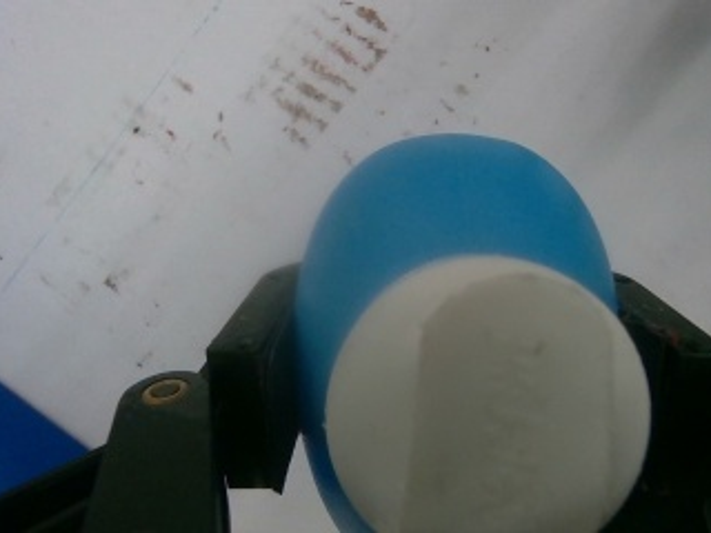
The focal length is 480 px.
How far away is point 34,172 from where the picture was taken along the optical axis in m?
0.248

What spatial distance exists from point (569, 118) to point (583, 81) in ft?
0.061

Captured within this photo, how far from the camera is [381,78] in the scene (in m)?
0.228

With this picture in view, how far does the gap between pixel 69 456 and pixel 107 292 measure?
81 mm

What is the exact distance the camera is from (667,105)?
0.216m

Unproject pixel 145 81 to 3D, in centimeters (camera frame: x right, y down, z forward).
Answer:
(-10.0, -8.9, 23.9)

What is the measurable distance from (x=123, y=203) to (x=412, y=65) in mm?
155

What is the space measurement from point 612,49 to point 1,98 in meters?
0.294

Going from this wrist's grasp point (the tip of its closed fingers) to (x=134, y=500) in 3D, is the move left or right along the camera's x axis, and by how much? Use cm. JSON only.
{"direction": "left", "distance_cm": 4.2}

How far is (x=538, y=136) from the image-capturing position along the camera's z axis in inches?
8.78

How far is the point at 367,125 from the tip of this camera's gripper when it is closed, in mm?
140

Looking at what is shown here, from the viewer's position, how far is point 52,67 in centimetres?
24.3

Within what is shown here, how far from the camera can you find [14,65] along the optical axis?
0.245m

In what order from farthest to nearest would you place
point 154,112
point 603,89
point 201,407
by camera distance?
point 154,112
point 603,89
point 201,407

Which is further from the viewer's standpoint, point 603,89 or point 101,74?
point 101,74

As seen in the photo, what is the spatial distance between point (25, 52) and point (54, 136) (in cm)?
4.2

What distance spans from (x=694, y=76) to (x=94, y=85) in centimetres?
28.6

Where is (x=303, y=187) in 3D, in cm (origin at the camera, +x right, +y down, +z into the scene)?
(-2.4, -3.8, 23.5)

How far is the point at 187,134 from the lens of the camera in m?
0.239

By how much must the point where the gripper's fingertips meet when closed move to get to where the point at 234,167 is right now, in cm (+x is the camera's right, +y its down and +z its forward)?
(-7.7, -5.5, 12.5)

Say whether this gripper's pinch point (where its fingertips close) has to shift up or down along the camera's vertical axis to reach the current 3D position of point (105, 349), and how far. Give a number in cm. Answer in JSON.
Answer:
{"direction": "down", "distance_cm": 3.4}

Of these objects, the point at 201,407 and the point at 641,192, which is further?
the point at 641,192

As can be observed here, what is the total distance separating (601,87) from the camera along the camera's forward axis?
218mm

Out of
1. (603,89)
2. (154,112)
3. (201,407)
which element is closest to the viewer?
(201,407)

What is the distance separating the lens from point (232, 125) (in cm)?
23.6

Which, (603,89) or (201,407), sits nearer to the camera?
(201,407)

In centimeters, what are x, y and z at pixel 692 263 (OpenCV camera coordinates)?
(16.4, -0.2, 22.0)
